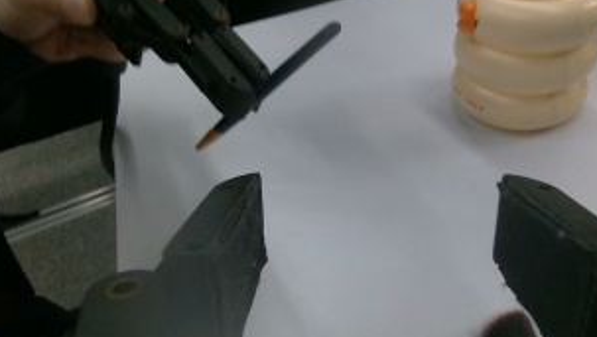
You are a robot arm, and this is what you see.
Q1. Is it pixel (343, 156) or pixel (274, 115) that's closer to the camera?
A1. pixel (343, 156)

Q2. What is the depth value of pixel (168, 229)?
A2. 30.6 centimeters

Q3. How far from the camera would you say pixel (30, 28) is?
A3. 25.7 centimeters

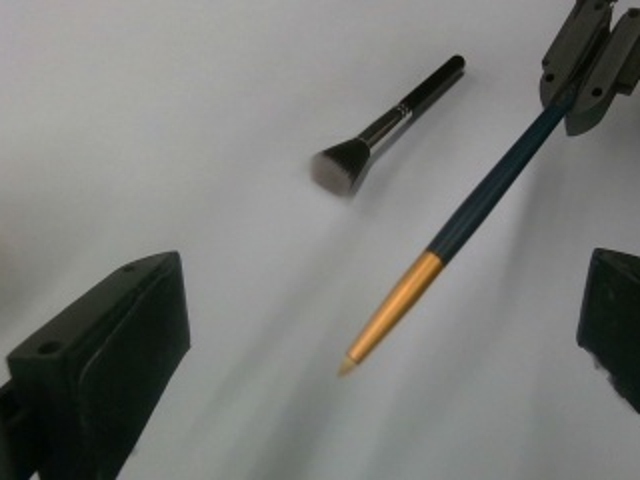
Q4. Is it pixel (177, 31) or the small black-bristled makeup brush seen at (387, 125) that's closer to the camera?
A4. the small black-bristled makeup brush seen at (387, 125)

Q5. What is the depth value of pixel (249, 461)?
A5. 15.4 centimeters

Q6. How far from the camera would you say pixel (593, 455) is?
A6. 15.9 centimeters

